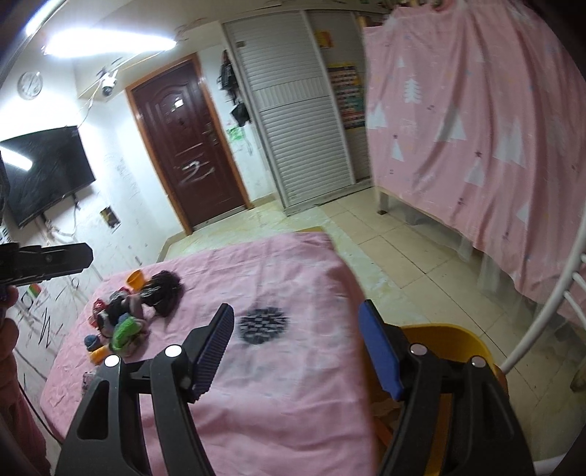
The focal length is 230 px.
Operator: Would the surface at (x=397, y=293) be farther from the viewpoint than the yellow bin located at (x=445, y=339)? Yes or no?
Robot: Yes.
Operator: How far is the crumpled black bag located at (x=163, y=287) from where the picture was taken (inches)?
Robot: About 10.7 in.
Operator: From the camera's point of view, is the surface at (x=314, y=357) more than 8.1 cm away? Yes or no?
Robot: Yes.
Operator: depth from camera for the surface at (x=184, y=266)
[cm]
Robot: About 35.6 cm.
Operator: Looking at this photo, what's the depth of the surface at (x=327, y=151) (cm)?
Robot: About 194.8 cm.
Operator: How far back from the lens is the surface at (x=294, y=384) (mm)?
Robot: About 154 mm.
